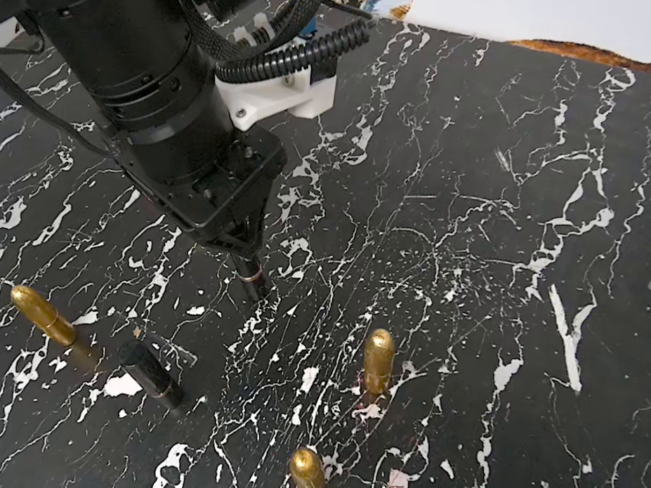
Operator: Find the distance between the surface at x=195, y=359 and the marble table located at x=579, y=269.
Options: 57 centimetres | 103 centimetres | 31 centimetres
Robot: 31 centimetres
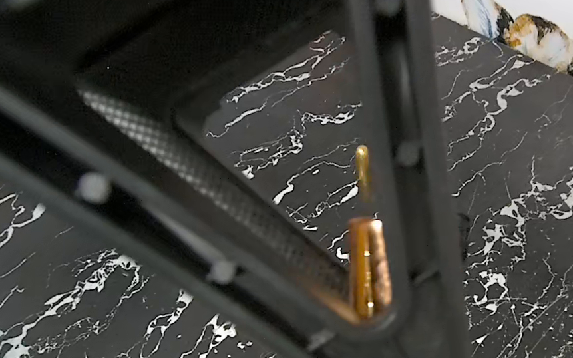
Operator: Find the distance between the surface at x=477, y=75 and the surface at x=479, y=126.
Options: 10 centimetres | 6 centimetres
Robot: 10 centimetres
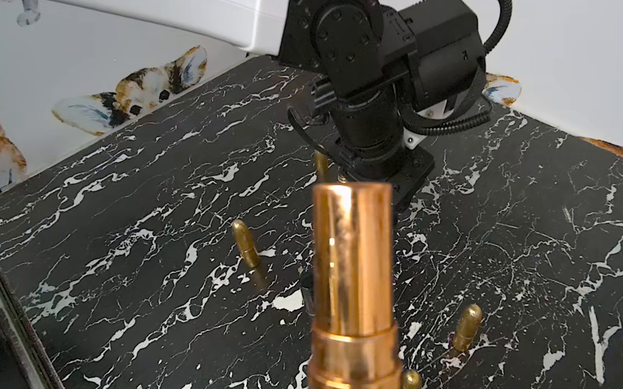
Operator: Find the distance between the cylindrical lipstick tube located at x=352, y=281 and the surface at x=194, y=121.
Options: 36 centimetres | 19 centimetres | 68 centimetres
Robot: 68 centimetres
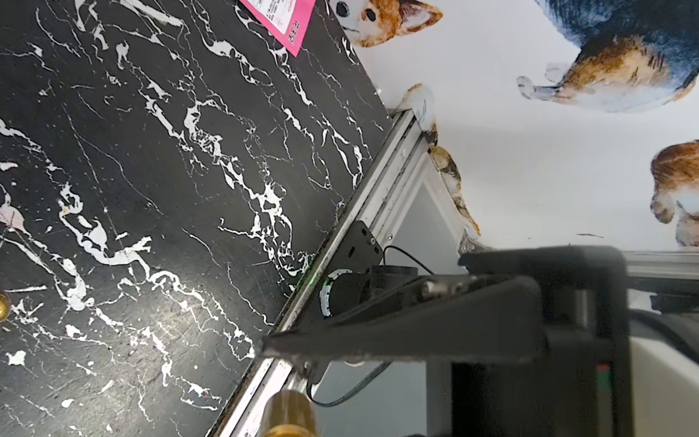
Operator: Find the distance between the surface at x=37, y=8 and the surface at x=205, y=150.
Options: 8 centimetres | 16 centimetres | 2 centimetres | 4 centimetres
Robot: 16 centimetres
